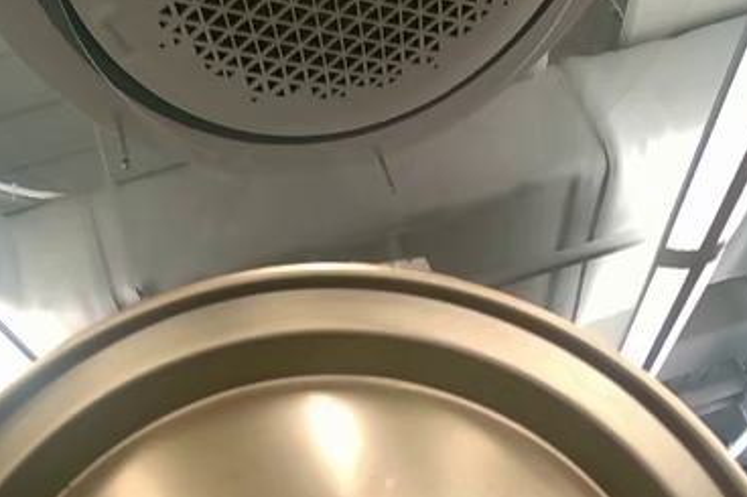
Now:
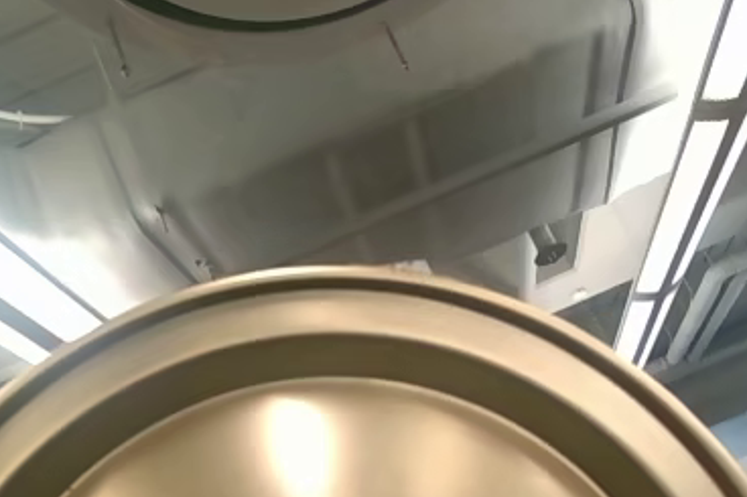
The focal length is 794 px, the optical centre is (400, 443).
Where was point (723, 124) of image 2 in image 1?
[684, 272]
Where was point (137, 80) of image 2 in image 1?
[134, 170]
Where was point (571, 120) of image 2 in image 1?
[544, 253]
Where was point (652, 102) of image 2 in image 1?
[620, 245]
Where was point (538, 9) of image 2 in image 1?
[522, 150]
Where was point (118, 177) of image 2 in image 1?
[103, 257]
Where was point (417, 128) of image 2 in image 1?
[398, 244]
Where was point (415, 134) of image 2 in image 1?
[395, 249]
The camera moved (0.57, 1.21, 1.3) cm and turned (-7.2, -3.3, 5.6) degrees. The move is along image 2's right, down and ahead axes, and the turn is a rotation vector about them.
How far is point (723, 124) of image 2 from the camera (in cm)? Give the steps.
Match in image 1: (684, 272)
Lens distortion: small
Without the rotation = (684, 272) rotated by (7.2, 3.3, -5.6) degrees = (725, 128)
Shift in y = 128 - 124 = 4 px, too small to triangulate
Depth by eye ≈ 221.9 cm
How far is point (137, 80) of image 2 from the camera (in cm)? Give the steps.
Match in image 1: (134, 170)
Lens distortion: small
Without the rotation = (134, 170) rotated by (7.2, 3.3, -5.6) degrees = (141, 86)
Shift in y = 86 - 80 = 6 px, too small to triangulate
Depth by eye ≈ 203.8 cm
